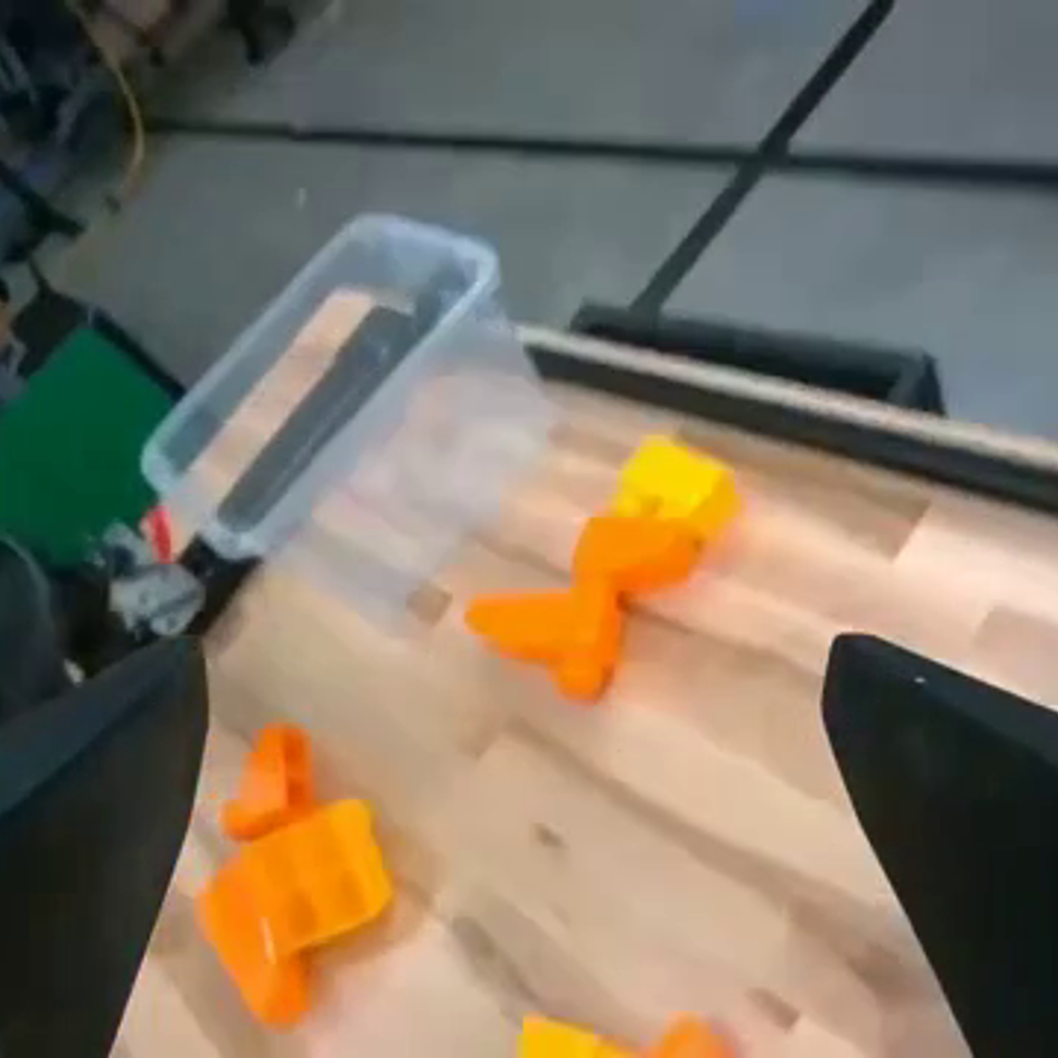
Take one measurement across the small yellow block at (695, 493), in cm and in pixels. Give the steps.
True size ~ 7.1 cm
Opposite edges: (625, 469), (736, 508)
Size in pixels = sqrt((736 - 625)**2 + (508 - 469)**2) = 118 px
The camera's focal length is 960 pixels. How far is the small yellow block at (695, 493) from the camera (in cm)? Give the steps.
Distance = focal length * true size / size in pixels = 960 * 7.1 / 118 = 57.8 cm
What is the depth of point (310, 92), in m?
3.696
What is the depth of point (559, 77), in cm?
274.9
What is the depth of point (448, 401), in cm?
61.7
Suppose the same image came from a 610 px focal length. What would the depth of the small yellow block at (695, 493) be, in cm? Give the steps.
Distance = focal length * true size / size in pixels = 610 * 7.1 / 118 = 36.7 cm
